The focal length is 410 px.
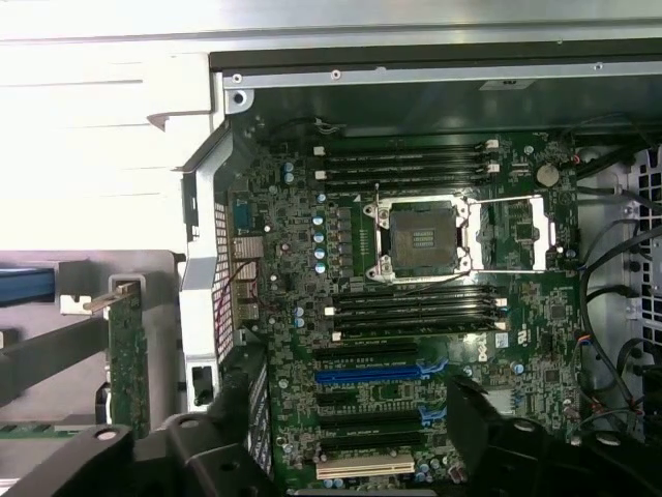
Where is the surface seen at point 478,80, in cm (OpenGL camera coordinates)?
(7.7, 8.9, -20.9)

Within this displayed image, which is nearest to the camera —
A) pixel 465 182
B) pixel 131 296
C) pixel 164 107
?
pixel 164 107

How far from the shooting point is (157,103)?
0.204 metres

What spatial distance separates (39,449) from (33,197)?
0.230 meters

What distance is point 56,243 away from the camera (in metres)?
0.369

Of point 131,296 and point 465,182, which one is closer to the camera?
point 131,296

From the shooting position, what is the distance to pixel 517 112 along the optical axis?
30.2 centimetres

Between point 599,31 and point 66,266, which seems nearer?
point 66,266

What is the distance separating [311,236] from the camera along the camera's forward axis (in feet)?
1.166

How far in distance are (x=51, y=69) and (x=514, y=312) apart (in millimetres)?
473

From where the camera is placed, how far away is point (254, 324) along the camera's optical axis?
354mm

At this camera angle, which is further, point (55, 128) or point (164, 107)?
point (55, 128)

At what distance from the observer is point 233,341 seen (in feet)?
1.060

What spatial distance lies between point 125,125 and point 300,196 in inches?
6.86

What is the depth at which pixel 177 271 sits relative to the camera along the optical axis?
0.374 meters

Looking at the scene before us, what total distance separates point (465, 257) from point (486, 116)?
117 millimetres

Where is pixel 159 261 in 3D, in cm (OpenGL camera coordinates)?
(-15.4, -0.7, -36.8)

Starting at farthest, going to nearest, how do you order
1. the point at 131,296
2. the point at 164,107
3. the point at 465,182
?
1. the point at 465,182
2. the point at 131,296
3. the point at 164,107

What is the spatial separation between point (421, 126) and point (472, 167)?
59 mm

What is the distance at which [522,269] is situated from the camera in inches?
14.19

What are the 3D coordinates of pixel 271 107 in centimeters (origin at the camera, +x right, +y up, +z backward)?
(-3.5, 8.6, -24.0)

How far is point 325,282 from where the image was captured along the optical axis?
1.171 ft

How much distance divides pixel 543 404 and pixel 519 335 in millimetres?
67
